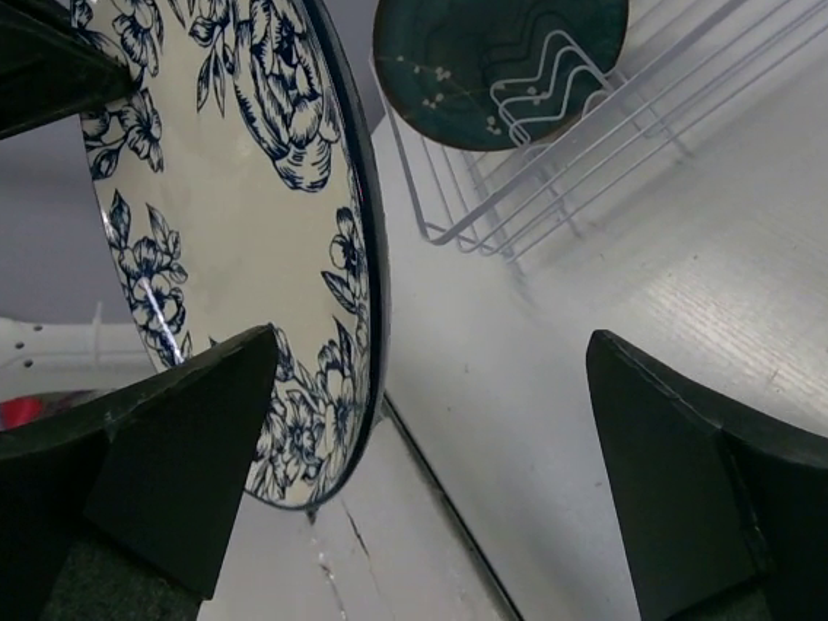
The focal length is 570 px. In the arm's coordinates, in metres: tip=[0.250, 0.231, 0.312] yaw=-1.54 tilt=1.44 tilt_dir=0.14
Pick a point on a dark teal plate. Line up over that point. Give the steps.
Dark teal plate: pixel (497, 31)
Going straight down, the gripper lands at: (761, 487)
Gap right in the picture ≈ -0.076 m
Gap up in the picture ≈ 0.345 m
Picture right, in the arm's axes = (cos(yaw), sin(yaw)) = (cos(-1.54), sin(-1.54)) = (0.031, -1.000)
Picture up, in the arm's axes = (-sin(yaw), cos(yaw)) = (1.000, 0.031)
Move = gap right × picture right + gap up × picture up = -0.076 × (0.031, -1.000) + 0.345 × (1.000, 0.031) = (0.343, 0.087) m
Goal = tip + move = (0.250, 0.231) + (0.343, 0.087) = (0.593, 0.318) m
Distance to move = √(0.343² + 0.087²) = 0.354 m
Lined up before moving (within 0.02 m)? 0.354 ≥ 0.02, so no
